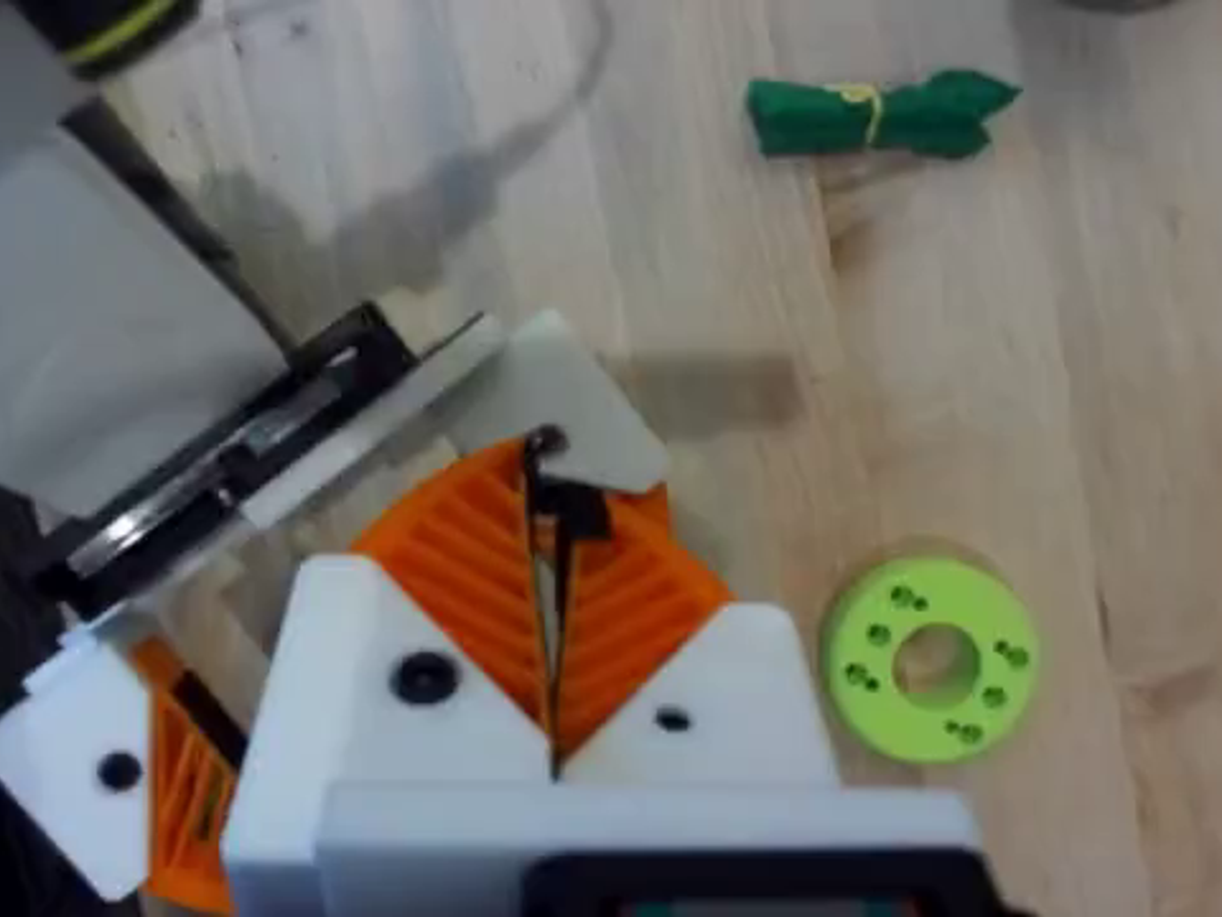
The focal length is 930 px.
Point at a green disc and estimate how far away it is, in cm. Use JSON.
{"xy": [935, 724], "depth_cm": 39.6}
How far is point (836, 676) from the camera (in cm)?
39.4
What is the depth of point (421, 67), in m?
0.39
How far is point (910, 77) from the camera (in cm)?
39.1
